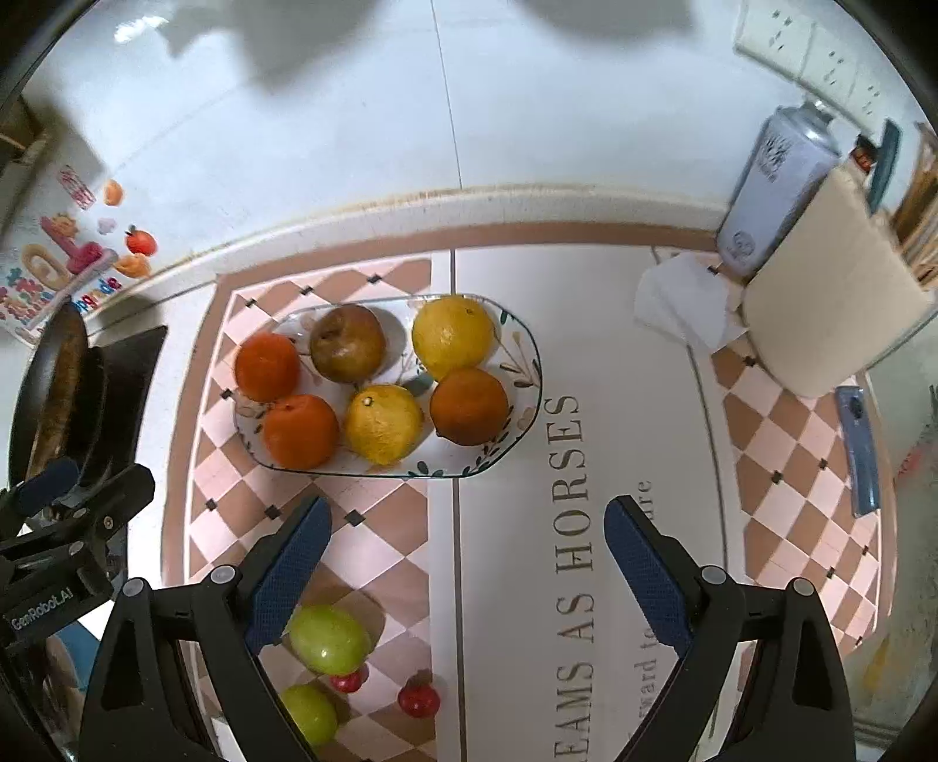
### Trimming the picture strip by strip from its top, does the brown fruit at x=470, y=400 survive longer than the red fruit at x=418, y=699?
No

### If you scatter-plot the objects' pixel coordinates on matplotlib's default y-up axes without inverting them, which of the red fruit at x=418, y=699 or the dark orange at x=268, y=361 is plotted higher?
The red fruit

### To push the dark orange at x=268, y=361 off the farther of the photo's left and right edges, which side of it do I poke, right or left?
Left

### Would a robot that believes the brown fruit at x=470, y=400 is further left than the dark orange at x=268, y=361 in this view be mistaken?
Yes

